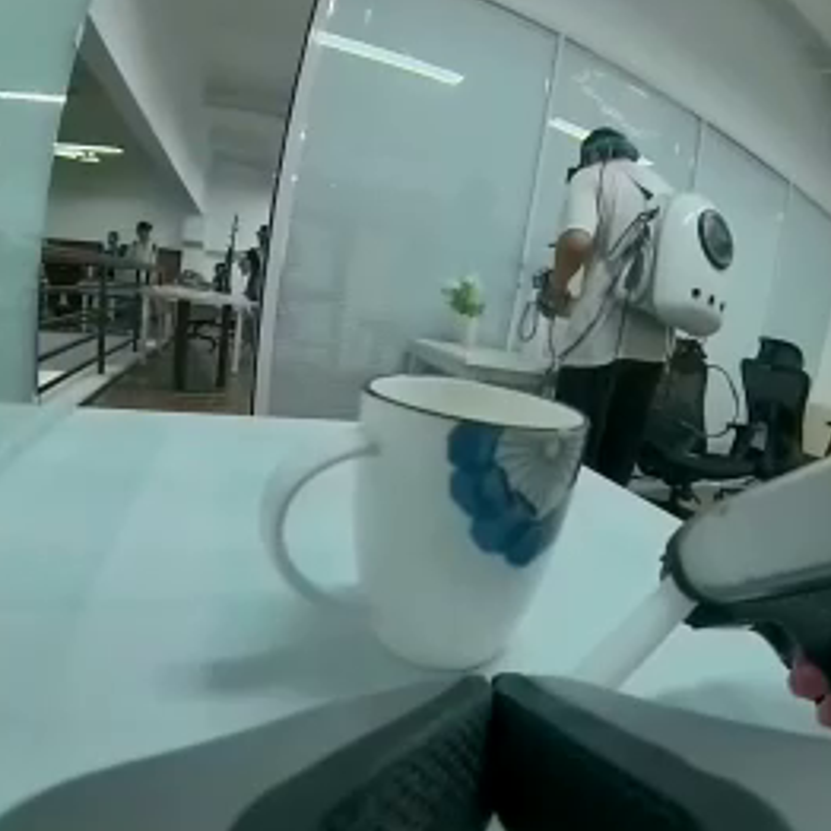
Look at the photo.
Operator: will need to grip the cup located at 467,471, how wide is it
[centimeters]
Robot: Roughly 8.3 centimeters
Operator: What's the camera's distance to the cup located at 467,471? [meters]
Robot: Roughly 0.131 meters
